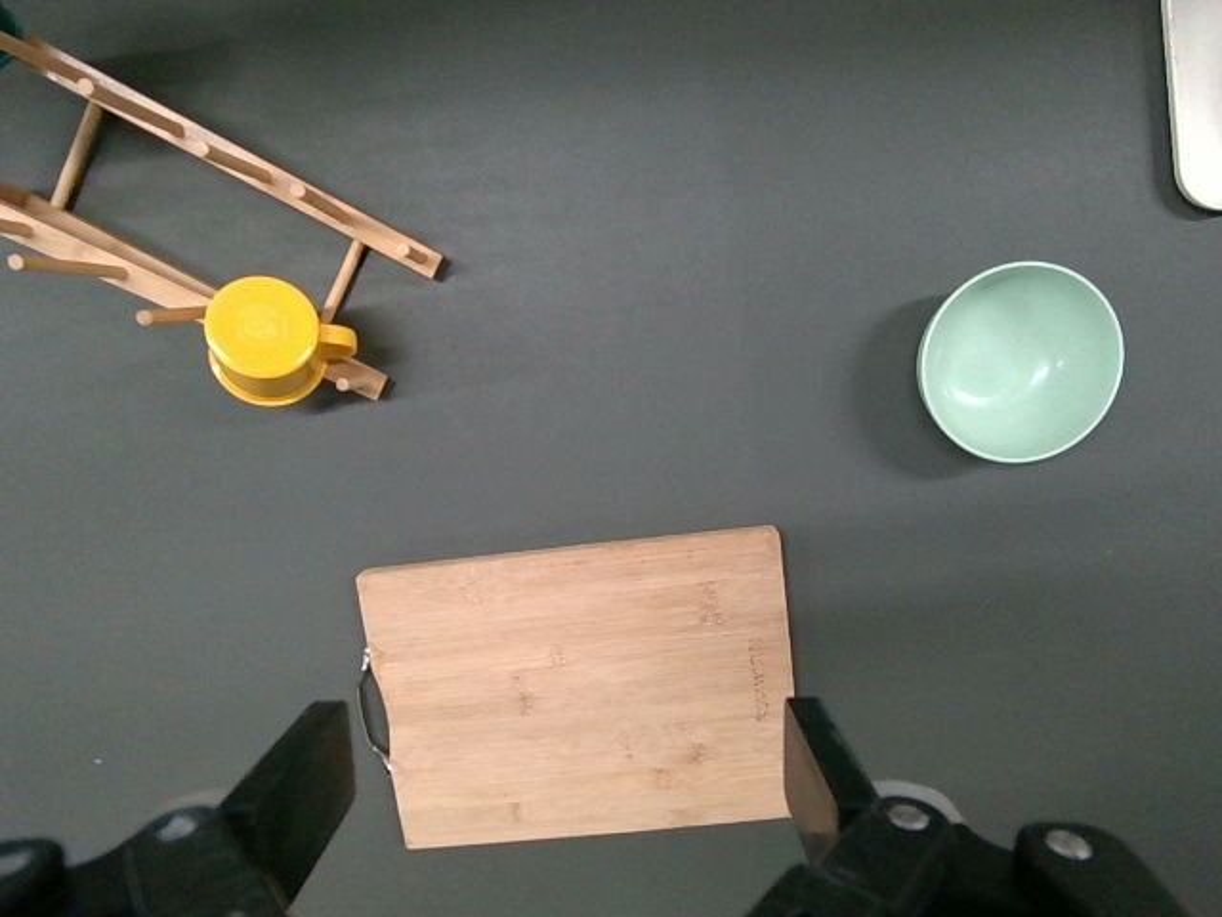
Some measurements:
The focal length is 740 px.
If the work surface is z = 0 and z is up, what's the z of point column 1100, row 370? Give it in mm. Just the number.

42

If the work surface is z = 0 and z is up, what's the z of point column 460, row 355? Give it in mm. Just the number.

0

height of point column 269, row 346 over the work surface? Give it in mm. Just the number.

106

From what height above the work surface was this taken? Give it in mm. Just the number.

564

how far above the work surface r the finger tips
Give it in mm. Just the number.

410

